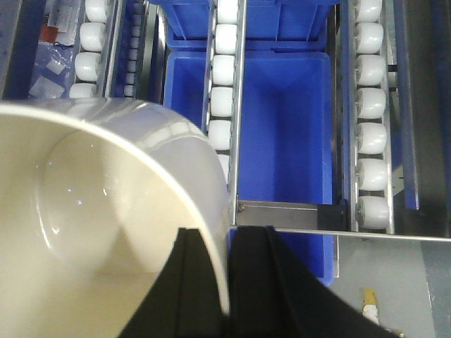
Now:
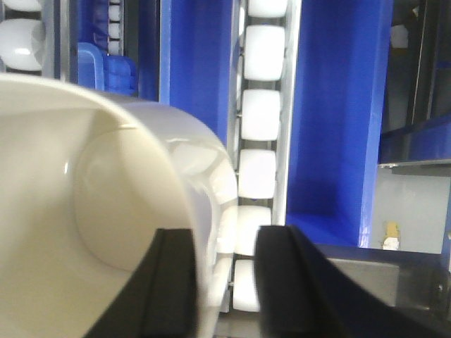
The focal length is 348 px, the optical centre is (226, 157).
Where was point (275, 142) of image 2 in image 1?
[230, 117]
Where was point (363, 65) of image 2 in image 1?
[315, 130]
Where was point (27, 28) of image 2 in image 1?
[92, 56]
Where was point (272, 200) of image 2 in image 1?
[229, 152]
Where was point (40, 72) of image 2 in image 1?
[94, 84]
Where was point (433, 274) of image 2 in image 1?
[338, 211]
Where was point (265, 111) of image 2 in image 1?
[224, 99]
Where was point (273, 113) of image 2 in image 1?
[228, 100]
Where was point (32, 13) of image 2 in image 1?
[96, 51]
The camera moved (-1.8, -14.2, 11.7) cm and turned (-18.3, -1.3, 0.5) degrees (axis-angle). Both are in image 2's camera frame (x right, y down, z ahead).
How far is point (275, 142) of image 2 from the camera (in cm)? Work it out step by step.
In image 1: (230, 117)
Lens distortion: small
Corrected for the turn = (230, 117) rotated by (18.3, 1.3, -0.5) degrees = (238, -4)
Shift in y = -4 - 142 = -146 px
Pixels from centre = -4 - 157 = -161 px
Depth = (focal length * move down - pixels from centre * move ahead) / shift = (348 * (-14.2) - (-161) * 11.7) / (-146) = (-4941.6 - (-1883.7)) / (-146) = -3057.9 / (-146) = 20.9 cm
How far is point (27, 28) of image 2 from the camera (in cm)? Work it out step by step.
In image 1: (92, 56)
Lens distortion: small
Corrected for the turn = (92, 56) rotated by (18.3, 1.3, -0.5) degrees = (79, -79)
Shift in y = -79 - 28 = -107 px
Pixels from centre = -79 - 157 = -236 px
Depth = (focal length * move down - pixels from centre * move ahead) / shift = (348 * (-14.2) - (-236) * 11.7) / (-107) = (-4941.6 - (-2761.2)) / (-107) = -2180.4 / (-107) = 20.4 cm
